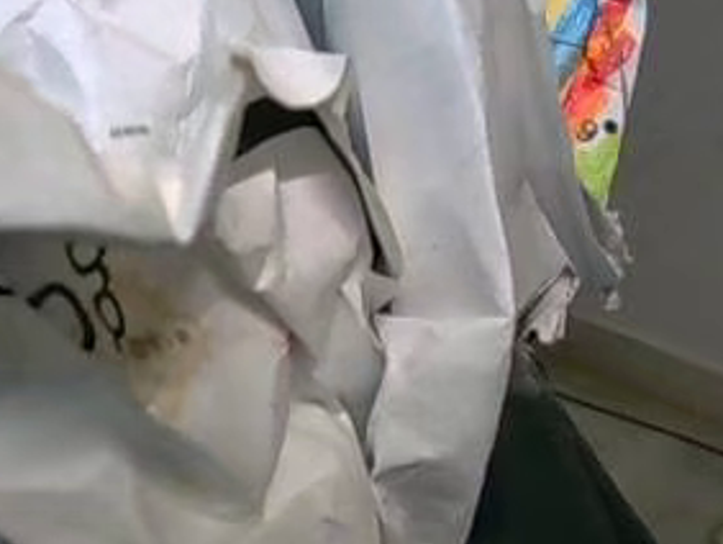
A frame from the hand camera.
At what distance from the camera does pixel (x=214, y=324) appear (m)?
0.062 metres

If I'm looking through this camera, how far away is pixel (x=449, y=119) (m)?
0.071 metres

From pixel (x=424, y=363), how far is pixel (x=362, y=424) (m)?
0.006 metres

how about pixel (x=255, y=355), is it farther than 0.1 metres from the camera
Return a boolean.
false

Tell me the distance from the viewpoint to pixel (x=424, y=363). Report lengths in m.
0.068 metres

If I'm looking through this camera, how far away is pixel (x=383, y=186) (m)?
0.073 metres

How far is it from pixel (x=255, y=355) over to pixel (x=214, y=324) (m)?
0.003 metres

